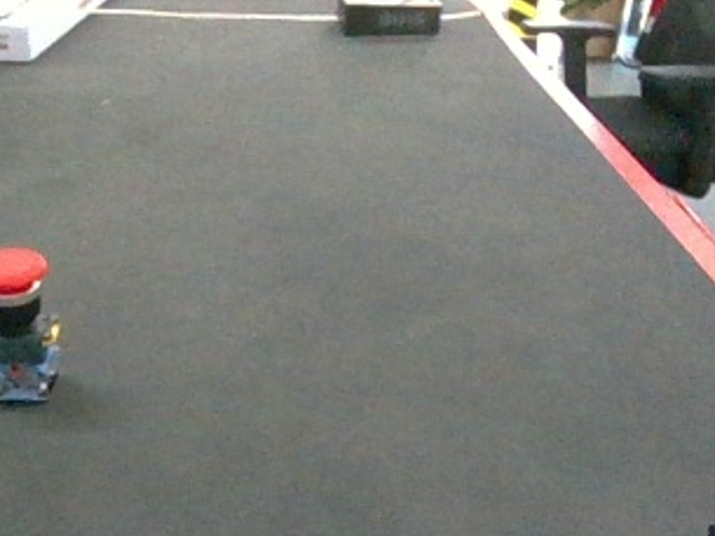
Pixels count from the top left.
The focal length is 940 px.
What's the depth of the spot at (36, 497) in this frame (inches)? 17
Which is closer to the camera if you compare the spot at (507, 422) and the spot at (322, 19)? spot at (507, 422)
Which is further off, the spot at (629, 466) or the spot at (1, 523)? spot at (629, 466)
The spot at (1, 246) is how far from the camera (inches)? 26
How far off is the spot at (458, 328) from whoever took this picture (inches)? 24
